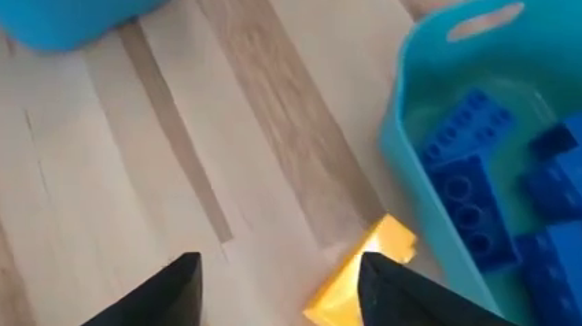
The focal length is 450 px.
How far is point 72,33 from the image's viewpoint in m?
0.267

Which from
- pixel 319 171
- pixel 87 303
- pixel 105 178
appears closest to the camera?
pixel 87 303

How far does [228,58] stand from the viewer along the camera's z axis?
295mm

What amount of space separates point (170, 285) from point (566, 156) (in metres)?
0.249

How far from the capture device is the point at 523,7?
261 millimetres

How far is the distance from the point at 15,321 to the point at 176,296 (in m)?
0.194

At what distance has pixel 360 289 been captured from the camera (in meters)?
0.103

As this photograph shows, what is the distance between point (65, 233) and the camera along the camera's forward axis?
0.767 ft

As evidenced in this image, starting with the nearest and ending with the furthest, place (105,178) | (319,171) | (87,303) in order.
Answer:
(87,303)
(105,178)
(319,171)

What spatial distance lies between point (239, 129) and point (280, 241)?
0.245ft

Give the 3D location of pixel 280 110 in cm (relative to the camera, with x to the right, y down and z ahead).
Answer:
(-0.8, -3.3, 28.6)

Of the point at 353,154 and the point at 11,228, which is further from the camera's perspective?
the point at 353,154

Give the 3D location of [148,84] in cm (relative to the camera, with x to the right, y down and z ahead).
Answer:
(-9.1, -5.0, 27.8)

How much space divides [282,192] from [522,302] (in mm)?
148

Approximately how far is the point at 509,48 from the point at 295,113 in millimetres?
133

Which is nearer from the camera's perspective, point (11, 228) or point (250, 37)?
point (11, 228)

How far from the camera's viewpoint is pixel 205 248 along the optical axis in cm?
24.5

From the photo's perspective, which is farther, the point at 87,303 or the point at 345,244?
the point at 345,244

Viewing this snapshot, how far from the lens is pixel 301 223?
25.9 centimetres

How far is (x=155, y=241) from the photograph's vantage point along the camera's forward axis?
0.241 metres

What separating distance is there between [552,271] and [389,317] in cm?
18.8

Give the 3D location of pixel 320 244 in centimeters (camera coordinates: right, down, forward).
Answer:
(1.6, 4.7, 25.7)

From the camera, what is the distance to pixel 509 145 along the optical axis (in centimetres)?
29.3
